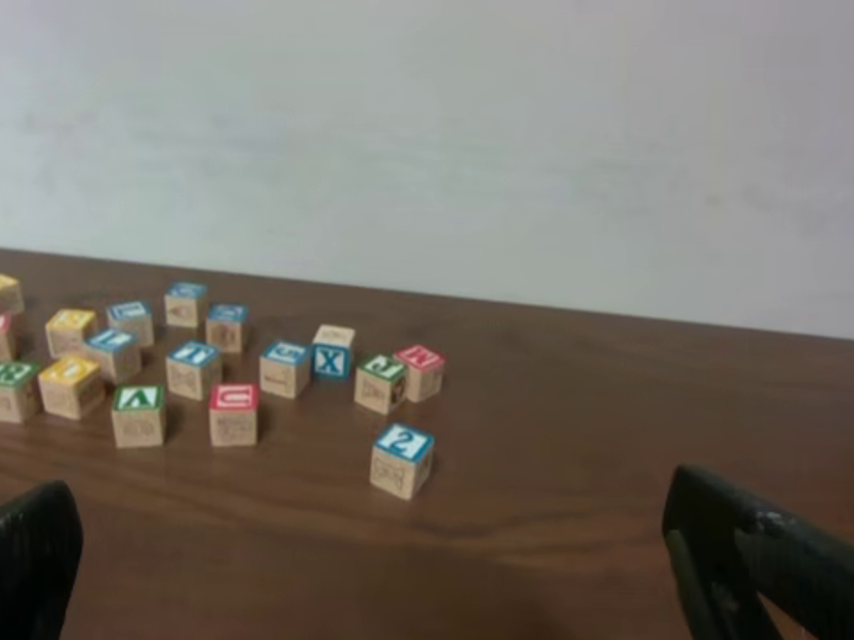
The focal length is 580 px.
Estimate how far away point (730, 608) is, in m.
0.082
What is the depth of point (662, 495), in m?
0.377
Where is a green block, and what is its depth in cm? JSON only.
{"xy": [137, 399], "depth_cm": 37.9}
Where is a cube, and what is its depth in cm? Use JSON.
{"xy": [402, 450], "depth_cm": 35.1}
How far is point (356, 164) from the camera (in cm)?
58.3
